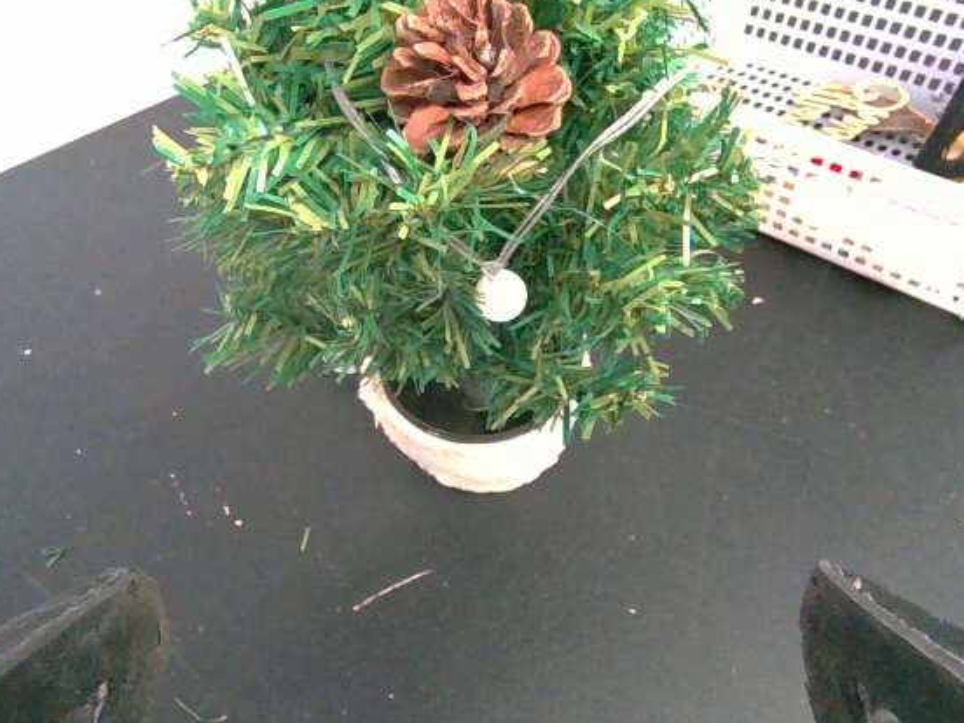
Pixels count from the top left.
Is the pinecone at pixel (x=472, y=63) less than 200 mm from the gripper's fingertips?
Yes

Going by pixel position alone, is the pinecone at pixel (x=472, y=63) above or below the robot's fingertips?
Above

